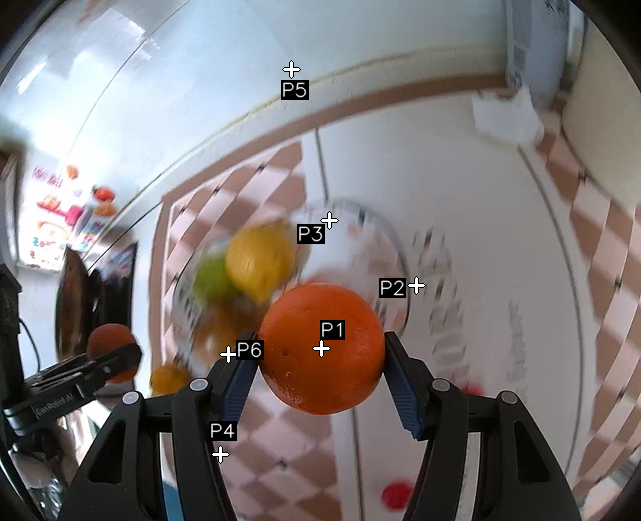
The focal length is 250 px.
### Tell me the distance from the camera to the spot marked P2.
It's roughly 19.5 centimeters from the lens.

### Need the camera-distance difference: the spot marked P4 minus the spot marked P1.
Estimated 14.4 centimeters.

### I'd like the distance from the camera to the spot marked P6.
Close to 18.5 centimeters.

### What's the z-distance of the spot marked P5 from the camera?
Around 22.4 centimeters.

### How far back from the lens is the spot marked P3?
Close to 21.9 centimeters.

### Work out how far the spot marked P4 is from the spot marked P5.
48.8 centimeters or so.

